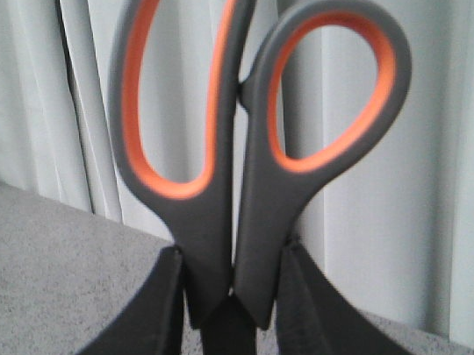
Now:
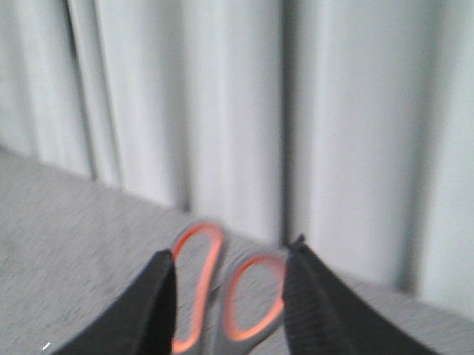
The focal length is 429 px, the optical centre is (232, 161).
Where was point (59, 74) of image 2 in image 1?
[57, 106]
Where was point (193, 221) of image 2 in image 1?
hidden
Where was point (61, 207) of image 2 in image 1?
[57, 241]
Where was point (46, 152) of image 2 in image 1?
[44, 186]
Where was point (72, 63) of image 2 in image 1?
[71, 95]
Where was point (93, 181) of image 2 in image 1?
[91, 214]
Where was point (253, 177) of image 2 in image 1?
hidden
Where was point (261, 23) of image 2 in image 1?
hidden
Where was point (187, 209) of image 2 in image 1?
hidden
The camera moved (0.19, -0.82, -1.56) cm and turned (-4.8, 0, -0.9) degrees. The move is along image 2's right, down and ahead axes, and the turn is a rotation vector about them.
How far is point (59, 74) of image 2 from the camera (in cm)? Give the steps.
Match in image 1: (57, 106)
Lens distortion: small
With the camera's turn undone = (57, 106) rotated by (4.8, 0, 0.9) degrees = (56, 66)
Disparity in y = 66 - 74 = -8 px, too small to triangulate
Estimated depth ≈ 63.2 cm
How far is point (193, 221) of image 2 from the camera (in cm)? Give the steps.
Match in image 1: hidden, so can't triangulate
Estimated depth ≈ 55.1 cm
